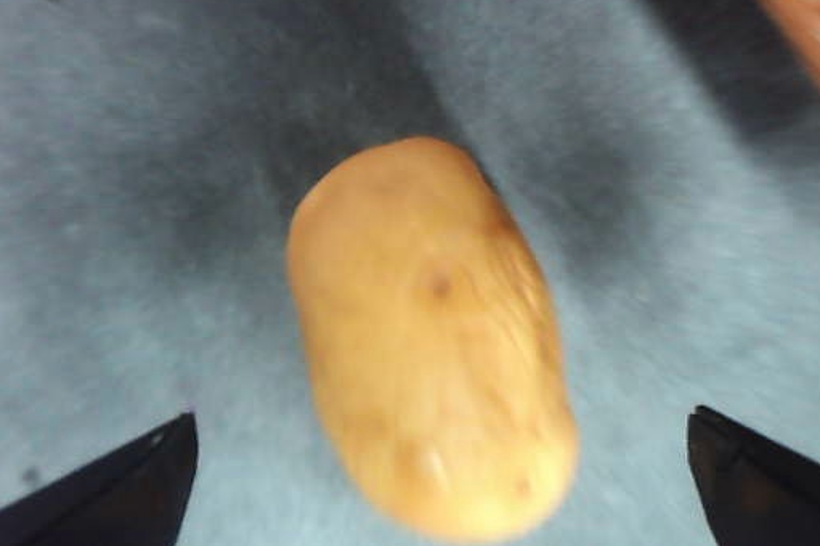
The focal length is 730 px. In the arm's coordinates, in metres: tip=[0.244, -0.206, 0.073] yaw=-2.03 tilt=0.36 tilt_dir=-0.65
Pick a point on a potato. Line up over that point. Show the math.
Potato: pixel (430, 338)
Spot straight below the gripper: (441, 424)
Offset right in the picture ≈ -0.002 m
Offset up in the picture ≈ 0.017 m
Picture right, in the arm's axes = (cos(yaw), sin(yaw)) = (cos(-2.03), sin(-2.03)) = (-0.443, -0.896)
Picture up, in the arm's axes = (-sin(yaw), cos(yaw)) = (0.896, -0.443)
Move = offset right · picture right + offset up · picture up = -0.002 · (-0.443, -0.896) + 0.017 · (0.896, -0.443) = (0.016, -0.006) m
New position = tip + move = (0.244, -0.206) + (0.016, -0.006) = (0.260, -0.212) m
Distance to move = √(0.016² + (-0.006)²) = 0.017 m
Lined up to begin with (within 0.02 m)? 0.017 < 0.02, so yes
